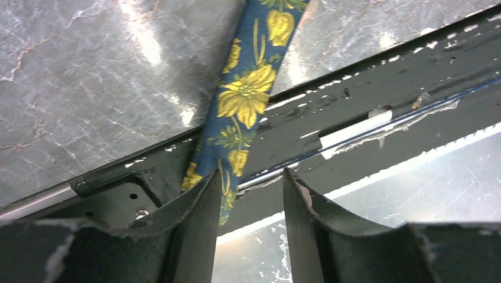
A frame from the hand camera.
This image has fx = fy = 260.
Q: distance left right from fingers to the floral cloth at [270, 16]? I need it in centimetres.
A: Close to 1.2 centimetres right.
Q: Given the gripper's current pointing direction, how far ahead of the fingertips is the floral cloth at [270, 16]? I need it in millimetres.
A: Approx. 76 millimetres.
